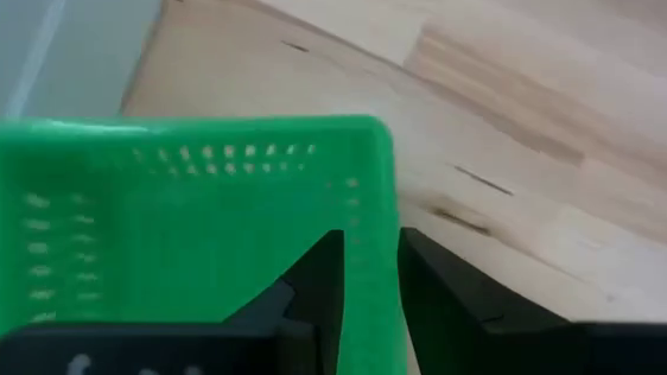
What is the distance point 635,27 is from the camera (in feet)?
0.556

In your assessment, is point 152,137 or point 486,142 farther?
point 486,142

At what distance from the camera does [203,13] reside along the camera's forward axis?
19.8 centimetres

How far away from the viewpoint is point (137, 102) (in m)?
0.201

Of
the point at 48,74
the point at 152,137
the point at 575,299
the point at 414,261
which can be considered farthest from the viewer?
the point at 575,299

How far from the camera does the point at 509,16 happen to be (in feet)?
0.581

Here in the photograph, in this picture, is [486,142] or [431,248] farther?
[486,142]

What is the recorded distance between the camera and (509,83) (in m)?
0.177

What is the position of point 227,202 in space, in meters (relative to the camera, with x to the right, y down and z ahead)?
(-0.047, 0.006, 0.169)

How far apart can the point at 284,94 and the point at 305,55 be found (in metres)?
0.022

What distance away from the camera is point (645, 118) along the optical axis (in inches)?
6.63

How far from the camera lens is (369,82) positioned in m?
0.186

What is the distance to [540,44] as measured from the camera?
17.5cm

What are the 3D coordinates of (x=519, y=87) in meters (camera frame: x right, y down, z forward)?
(0.086, -0.047, 0.176)

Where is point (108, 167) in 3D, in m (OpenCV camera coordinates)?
(-0.086, -0.008, 0.146)

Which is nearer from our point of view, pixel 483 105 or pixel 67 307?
pixel 67 307

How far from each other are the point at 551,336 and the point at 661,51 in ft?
0.627

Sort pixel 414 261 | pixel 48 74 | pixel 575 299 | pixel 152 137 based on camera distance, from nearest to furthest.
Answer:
pixel 414 261 < pixel 152 137 < pixel 48 74 < pixel 575 299

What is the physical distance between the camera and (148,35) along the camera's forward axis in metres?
0.192

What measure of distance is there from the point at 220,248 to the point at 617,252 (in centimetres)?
17.7

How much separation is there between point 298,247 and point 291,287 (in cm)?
10.2

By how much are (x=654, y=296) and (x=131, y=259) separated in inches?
9.04

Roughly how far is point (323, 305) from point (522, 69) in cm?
16.0
